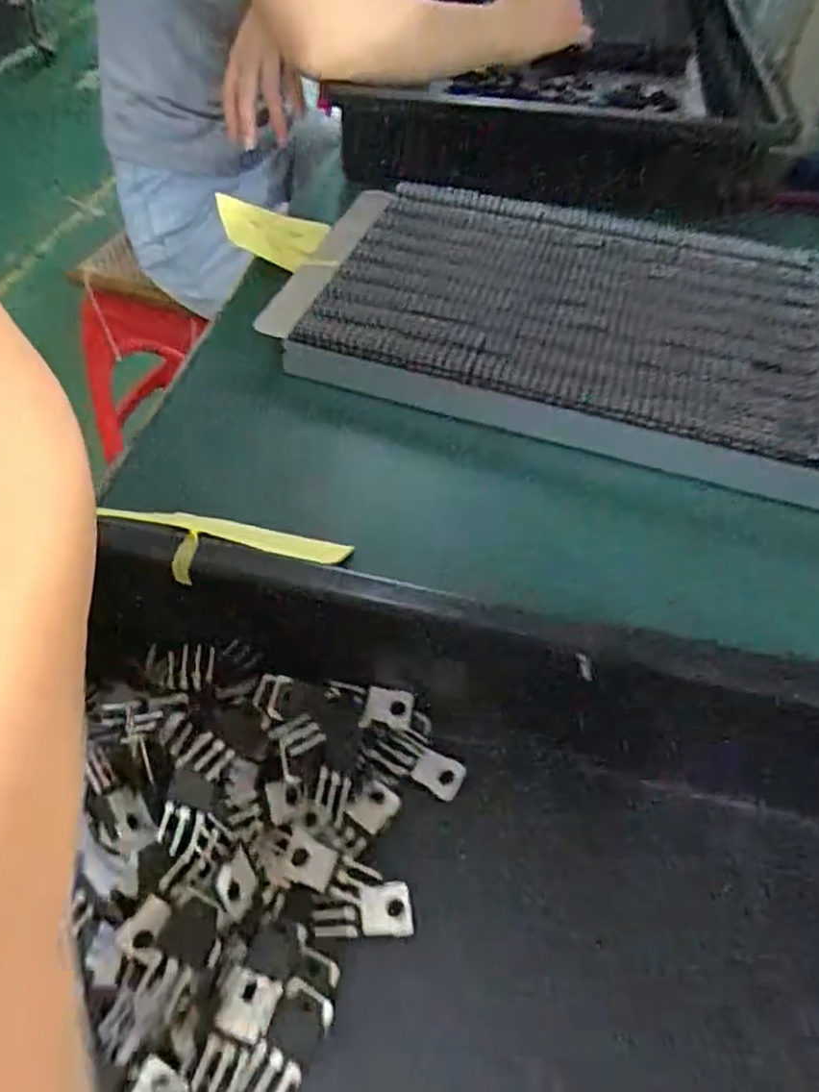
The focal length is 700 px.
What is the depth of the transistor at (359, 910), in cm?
24.1
